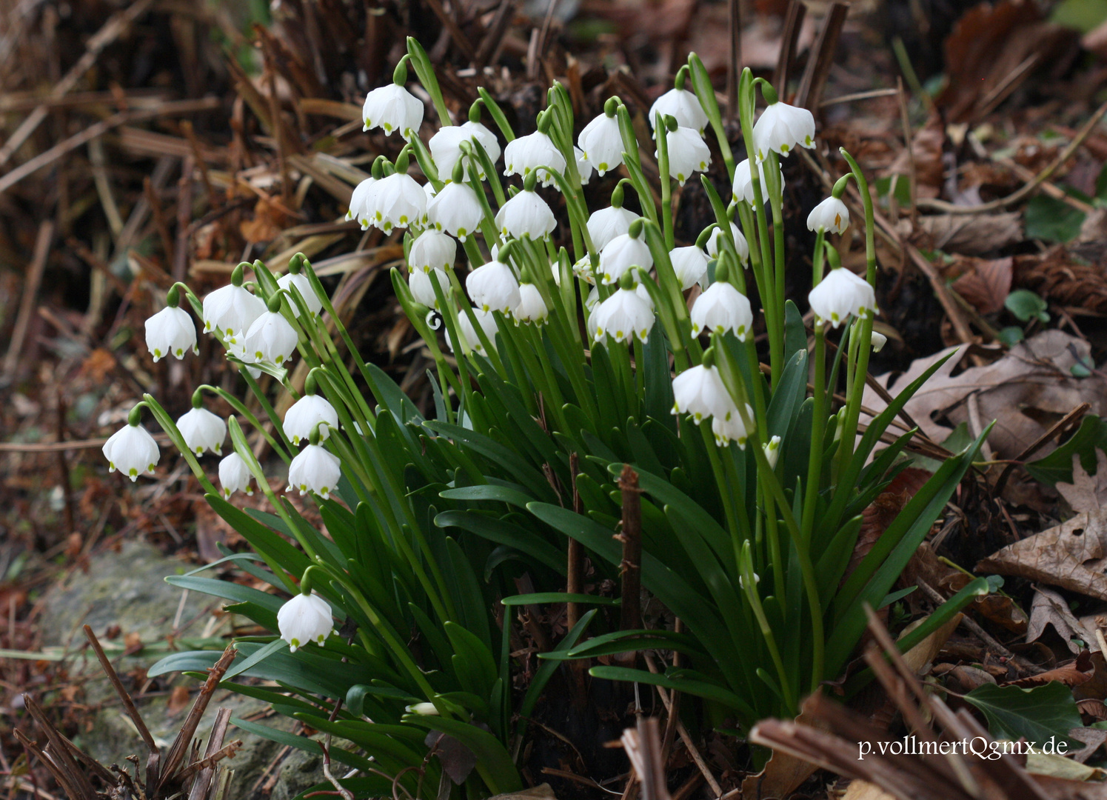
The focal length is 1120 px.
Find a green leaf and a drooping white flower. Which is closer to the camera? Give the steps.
Green leaf: at (560, 598), depth ~ 38.6 cm
Drooping white flower: at (783, 130), depth ~ 35.0 cm
Comparison: 35.0 < 38.6
Closer: drooping white flower
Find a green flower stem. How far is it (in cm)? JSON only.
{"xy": [865, 321], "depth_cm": 35.7}
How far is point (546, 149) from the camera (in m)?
0.369
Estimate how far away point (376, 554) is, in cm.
41.4
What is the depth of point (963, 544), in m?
0.469
